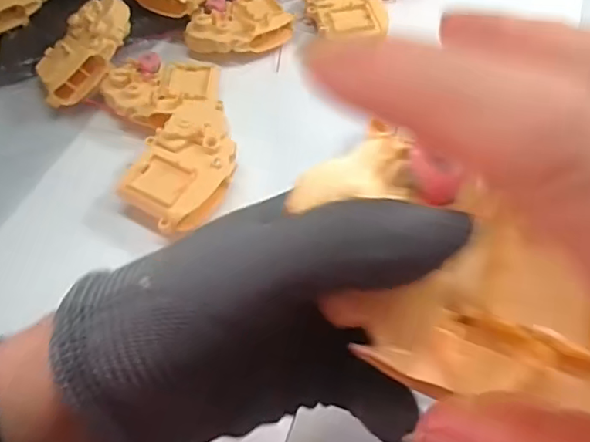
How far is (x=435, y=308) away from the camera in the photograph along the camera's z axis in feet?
0.47

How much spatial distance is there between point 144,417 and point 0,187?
0.34 meters

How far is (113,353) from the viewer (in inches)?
6.20

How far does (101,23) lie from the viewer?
0.45 metres

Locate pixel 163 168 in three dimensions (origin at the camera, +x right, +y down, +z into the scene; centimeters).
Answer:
(-9.9, -4.1, 41.2)

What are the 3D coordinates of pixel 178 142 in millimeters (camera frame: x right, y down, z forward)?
(-91, -63, 425)

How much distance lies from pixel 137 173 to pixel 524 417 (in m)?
0.34

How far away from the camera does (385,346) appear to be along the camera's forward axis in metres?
0.15

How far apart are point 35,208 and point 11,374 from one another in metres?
0.30

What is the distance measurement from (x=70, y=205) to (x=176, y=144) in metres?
0.12

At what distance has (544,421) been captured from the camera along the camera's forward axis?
112 millimetres

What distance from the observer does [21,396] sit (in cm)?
17.3

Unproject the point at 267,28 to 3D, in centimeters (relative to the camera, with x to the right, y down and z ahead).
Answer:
(-2.6, -18.2, 49.5)

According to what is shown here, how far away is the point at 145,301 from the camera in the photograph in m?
0.15

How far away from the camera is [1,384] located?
17.3cm

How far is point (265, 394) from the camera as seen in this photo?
7.33 inches
